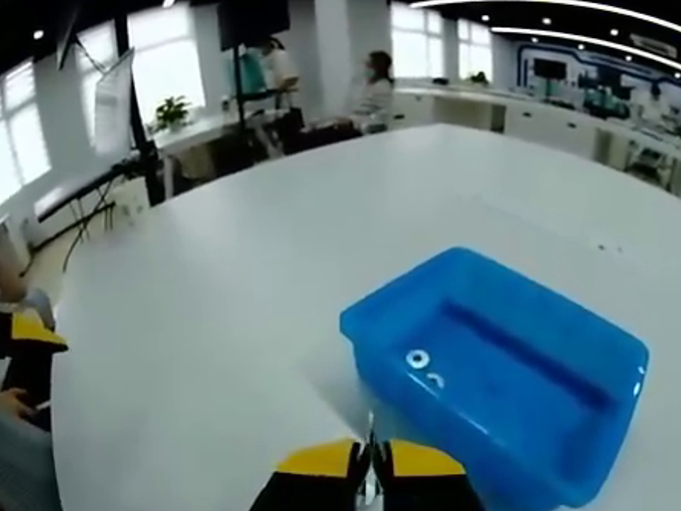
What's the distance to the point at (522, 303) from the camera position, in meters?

Maybe 0.200 meters.

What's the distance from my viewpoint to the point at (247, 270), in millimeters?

Close to 338 millimeters.

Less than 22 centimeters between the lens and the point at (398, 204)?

no

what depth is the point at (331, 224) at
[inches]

I'd say 16.1 inches.

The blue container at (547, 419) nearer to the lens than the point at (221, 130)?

yes

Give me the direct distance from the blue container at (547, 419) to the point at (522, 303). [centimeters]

Best guess: 8.3 centimeters.

